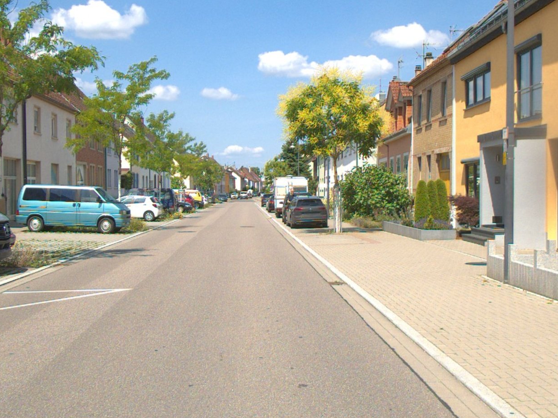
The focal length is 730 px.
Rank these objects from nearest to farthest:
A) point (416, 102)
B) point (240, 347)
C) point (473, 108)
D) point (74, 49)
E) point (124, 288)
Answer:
1. point (240, 347)
2. point (124, 288)
3. point (74, 49)
4. point (473, 108)
5. point (416, 102)

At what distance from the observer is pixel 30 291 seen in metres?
12.4

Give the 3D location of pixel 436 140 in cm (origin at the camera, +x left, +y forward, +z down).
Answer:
(-706, 3295, -294)

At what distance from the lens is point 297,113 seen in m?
28.1

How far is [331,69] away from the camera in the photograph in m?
28.3

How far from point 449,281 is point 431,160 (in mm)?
21995

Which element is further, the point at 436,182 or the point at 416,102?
the point at 416,102

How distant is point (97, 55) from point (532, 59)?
1244cm

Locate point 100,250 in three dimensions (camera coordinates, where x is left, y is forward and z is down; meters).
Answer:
(5.30, 21.59, 1.19)

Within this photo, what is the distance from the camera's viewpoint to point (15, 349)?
753 centimetres

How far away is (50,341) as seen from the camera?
798cm

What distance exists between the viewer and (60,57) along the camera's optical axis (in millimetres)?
17694

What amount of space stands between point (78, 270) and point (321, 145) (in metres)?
14.0

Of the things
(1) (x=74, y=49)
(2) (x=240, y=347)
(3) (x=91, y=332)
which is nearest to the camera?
(2) (x=240, y=347)

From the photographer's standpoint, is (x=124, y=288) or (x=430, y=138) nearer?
(x=124, y=288)

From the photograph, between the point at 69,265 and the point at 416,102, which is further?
the point at 416,102

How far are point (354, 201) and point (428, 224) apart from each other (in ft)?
45.8

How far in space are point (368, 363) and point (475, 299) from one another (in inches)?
169

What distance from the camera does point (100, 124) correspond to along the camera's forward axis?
32.1 m

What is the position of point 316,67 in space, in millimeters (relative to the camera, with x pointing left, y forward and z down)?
(-1488, 28625, -5303)

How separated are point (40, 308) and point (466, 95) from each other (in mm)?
21461

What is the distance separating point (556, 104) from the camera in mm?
19655

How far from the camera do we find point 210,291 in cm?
1196
